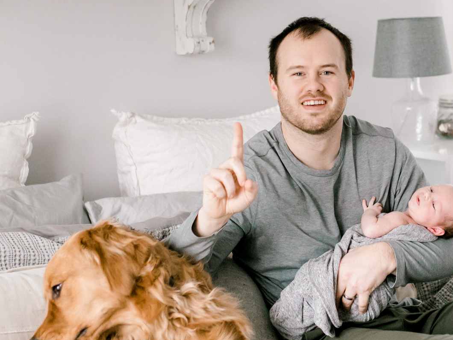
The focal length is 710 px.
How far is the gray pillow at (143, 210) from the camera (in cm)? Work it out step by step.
Edges: (87, 212), (201, 203)
Real size ≈ 31.0 cm
Apparent size = √((201 - 87)² + (212 - 203)²) = 114 px
Distance = focal length × real size / apparent size = 710 × 31.0 / 114 = 193.1 cm
